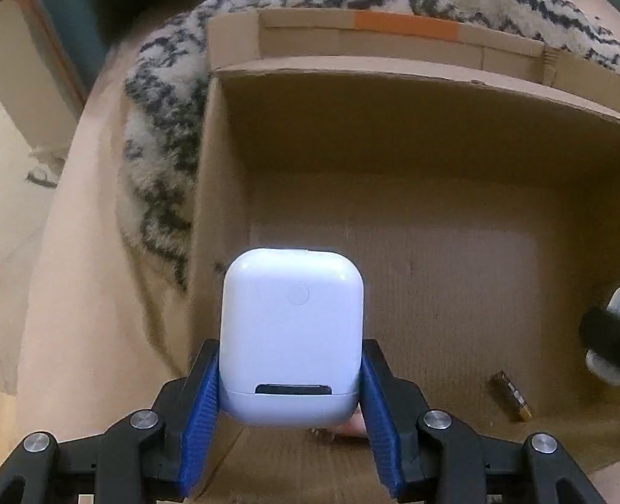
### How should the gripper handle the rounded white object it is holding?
It should keep a firm but gentle hold on the sides, so that the smooth object neither slips nor is scratched.

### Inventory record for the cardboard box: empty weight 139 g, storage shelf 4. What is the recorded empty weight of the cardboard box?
The recorded empty weight of the cardboard box is 139 g.

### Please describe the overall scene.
A gripper with black and blue fingers holds a rounded white case over an open cardboard box. Inside the box, a small cylindrical object lies toward the right, and part of another white object is visible at the right edge. A patterned black and white fabric lies behind and beside the box.

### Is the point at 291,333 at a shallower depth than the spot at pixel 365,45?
Yes

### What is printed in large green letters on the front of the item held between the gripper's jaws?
The front of the held item bears no large green letters; it is plain white.

